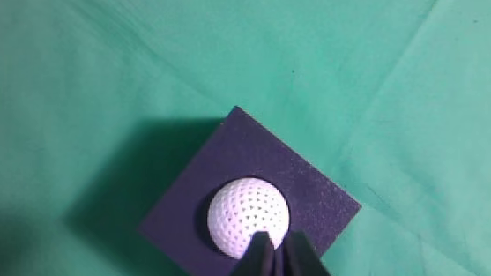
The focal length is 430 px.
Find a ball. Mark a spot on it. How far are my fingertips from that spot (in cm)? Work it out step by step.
Where the fingertips would meet: at (274, 228), depth ≈ 12.1 cm
Ball: at (248, 217), depth ≈ 21.0 cm
Ahead = object depth - fingertip depth = 21.0 - 12.1 = 8.9 cm
Right of the fingertips ≈ -1.4 cm
Down from the fingertips ≈ 1.3 cm
Distance = √(ahead² + right² + down²) = √(8.9² + (-1.4)² + 1.3²) = 9.1 cm
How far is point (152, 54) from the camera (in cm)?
31.6
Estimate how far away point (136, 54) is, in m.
0.32
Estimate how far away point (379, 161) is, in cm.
30.9
